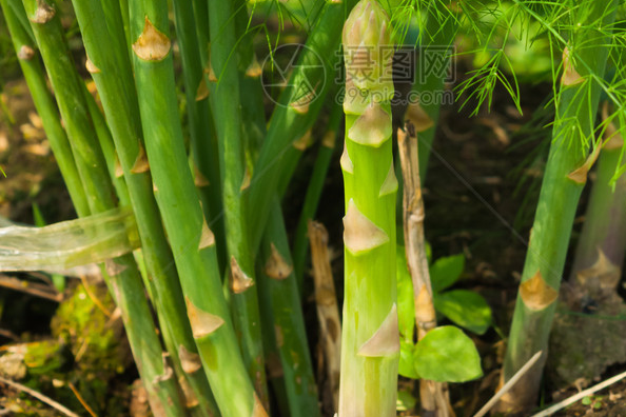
Question: What would a ruler say the green weed leaf at pixel (x=446, y=356) is, lengthwise in mm? Roughly is fine. Don't use digits.
Answer: Thirty-four millimetres

Question: Can you estimate how wide the green weed leaf at pixel (x=446, y=356) actually is in mm? Roughly is fine. Don't use digits.
Answer: Twenty-three millimetres

Question: How far off is the green weed leaf at pixel (x=446, y=356) from whoever took this picture in mm? Roughly is fine. Don't use digits.
Answer: Four hundred sixty-two millimetres

